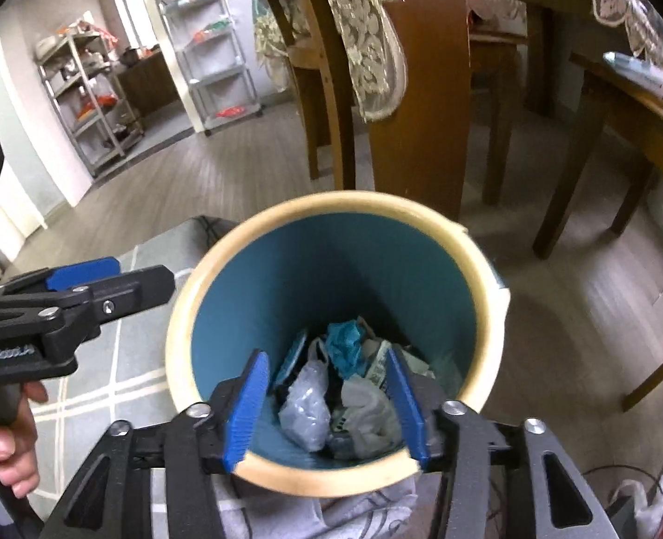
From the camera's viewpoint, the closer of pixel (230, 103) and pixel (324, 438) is pixel (324, 438).
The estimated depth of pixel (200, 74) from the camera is 120.9 cm.
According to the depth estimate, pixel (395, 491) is 25.9 cm from the camera.
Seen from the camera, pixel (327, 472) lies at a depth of 13.0 cm.
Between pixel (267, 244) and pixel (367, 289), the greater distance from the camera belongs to pixel (367, 289).
